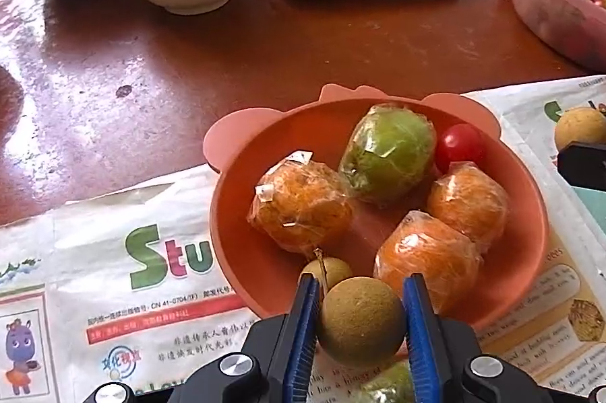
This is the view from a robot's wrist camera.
Q: If this photo were flipped horizontally, left to right, would the brown longan be on the right or left side of the cherry tomato @ (460,144)?
A. left
B. right
A: B.
Q: If the cherry tomato @ (460,144) were nudged slightly to the right from the camera's view, would the cherry tomato @ (460,144) and the brown longan end up further apart or closer together?
A. closer together
B. further apart
A: B.
Q: With a dark bar growing down from the image's top, would the cherry tomato @ (460,144) stay uncovered longer than the brown longan?
A. yes
B. no
A: B.
Q: Measuring in pixels up from the bottom edge of the photo, is the wrapped green fruit @ (391,154) at a lesser height than the brown longan?
A. no
B. yes
A: A.
Q: If the camera fired its flash, would the wrapped green fruit @ (391,154) catch less of that light than the brown longan?
A. yes
B. no
A: A.
